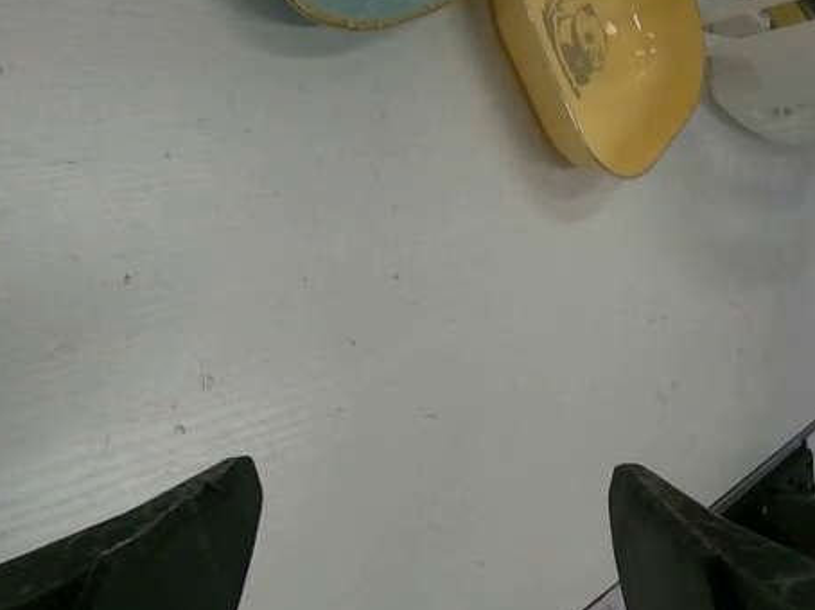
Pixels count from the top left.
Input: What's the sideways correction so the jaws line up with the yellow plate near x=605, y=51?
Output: 0.09 m right.
